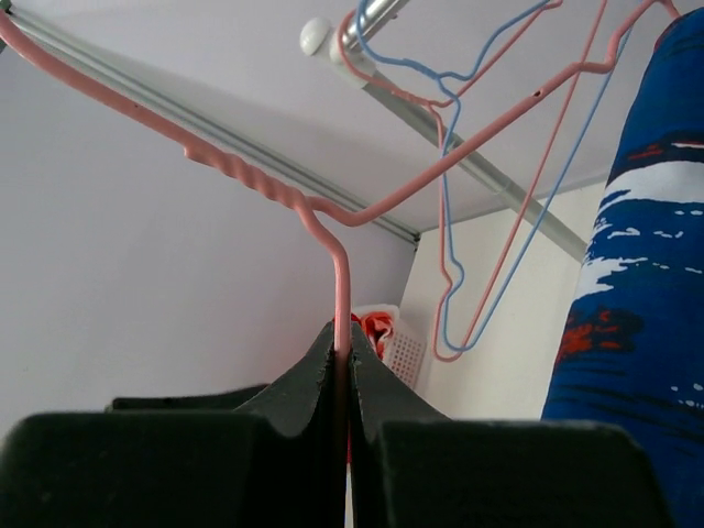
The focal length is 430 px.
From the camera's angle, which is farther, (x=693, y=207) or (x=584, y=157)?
(x=584, y=157)

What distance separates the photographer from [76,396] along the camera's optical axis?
77.6 centimetres

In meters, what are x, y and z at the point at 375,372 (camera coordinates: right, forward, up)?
(0.005, 0.098, -0.024)

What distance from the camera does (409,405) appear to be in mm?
79

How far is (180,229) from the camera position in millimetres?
888

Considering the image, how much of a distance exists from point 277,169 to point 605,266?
0.881 metres

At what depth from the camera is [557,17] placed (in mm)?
470

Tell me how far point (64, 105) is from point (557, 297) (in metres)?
0.943

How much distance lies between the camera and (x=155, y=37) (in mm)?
731

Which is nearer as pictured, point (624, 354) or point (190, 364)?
point (624, 354)

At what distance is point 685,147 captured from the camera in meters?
0.174

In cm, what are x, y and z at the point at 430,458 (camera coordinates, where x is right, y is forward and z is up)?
(0.6, 3.2, -1.4)

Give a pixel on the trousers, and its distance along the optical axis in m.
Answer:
(644, 298), 0.157 m

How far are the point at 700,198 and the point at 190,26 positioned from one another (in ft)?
2.417

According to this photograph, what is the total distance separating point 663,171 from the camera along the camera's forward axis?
0.574 ft

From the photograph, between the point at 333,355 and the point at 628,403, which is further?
the point at 628,403

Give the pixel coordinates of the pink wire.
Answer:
(342, 276)

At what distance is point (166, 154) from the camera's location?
0.889 meters

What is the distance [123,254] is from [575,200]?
82.4 centimetres
